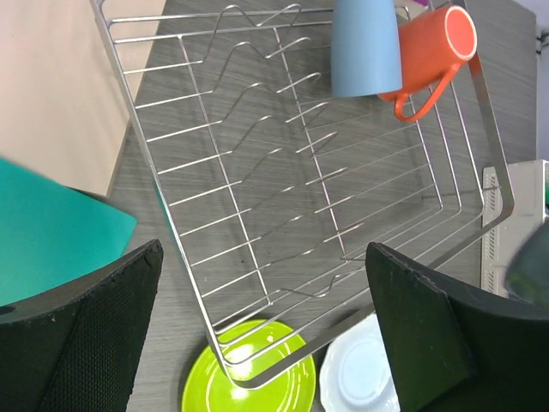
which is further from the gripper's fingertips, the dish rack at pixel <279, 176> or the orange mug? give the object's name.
The orange mug.
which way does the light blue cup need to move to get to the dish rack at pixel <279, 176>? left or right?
Left.
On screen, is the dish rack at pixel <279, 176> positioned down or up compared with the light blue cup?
Down.
